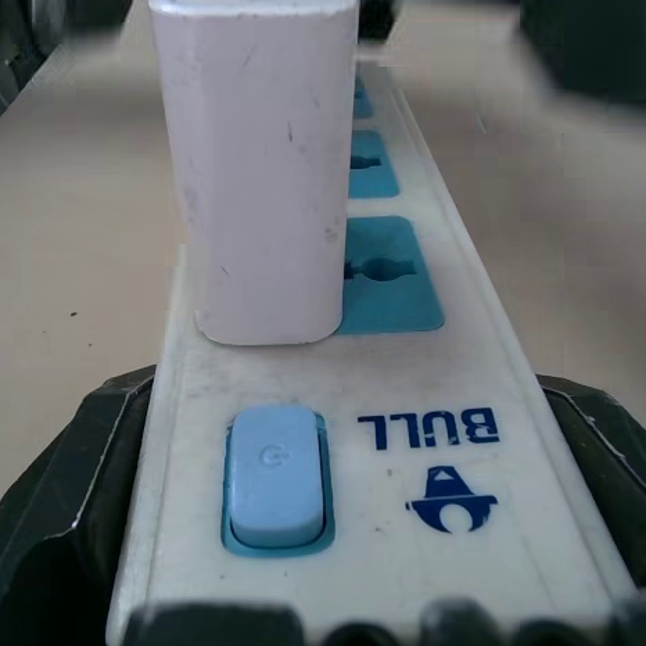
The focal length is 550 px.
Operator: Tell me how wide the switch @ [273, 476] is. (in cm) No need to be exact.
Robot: Roughly 1 centimeter
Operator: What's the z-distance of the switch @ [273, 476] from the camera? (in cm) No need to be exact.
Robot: Roughly 6 centimeters
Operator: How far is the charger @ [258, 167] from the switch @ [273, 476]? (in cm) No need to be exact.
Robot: Roughly 4 centimeters
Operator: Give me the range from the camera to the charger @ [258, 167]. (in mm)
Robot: Roughly 67 millimeters
